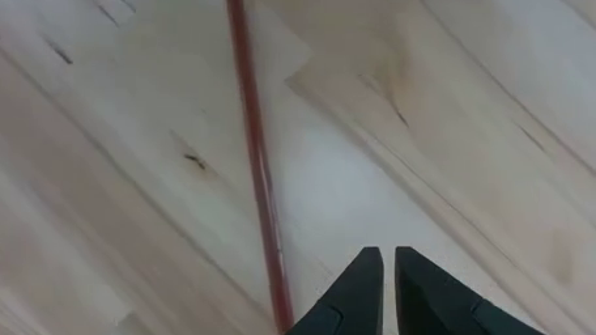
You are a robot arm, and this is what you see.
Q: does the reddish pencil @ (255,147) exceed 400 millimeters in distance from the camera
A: No
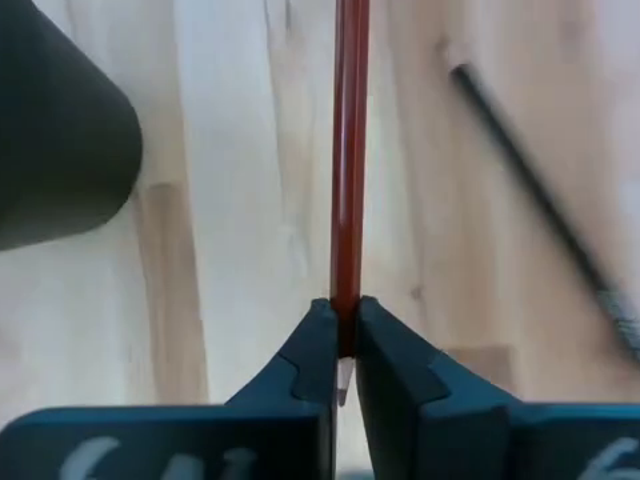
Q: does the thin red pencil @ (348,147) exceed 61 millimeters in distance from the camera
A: Yes
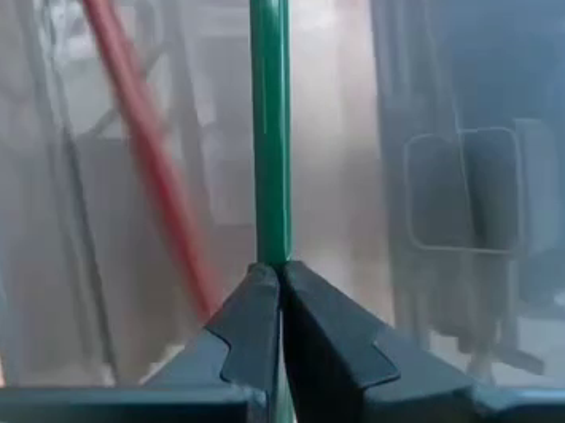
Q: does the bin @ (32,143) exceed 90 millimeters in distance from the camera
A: Yes
